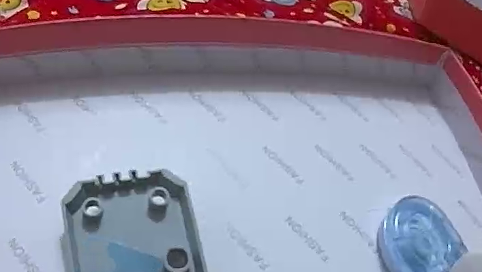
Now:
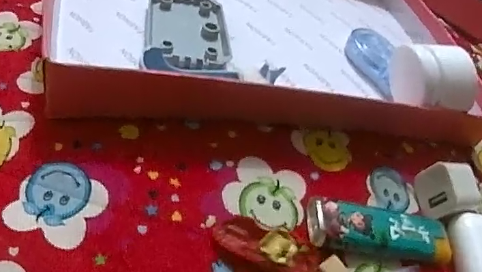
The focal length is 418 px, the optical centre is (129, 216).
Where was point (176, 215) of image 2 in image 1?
out of view
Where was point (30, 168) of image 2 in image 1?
out of view
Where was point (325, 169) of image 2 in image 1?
out of view
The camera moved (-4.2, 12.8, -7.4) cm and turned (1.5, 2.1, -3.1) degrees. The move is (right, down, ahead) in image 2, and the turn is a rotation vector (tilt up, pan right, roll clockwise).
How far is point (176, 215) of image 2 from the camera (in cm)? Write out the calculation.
Match in image 1: out of view, so can't triangulate
Depth ≈ 16.2 cm
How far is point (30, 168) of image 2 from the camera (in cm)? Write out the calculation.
Match in image 1: out of view, so can't triangulate
Depth ≈ 16.8 cm
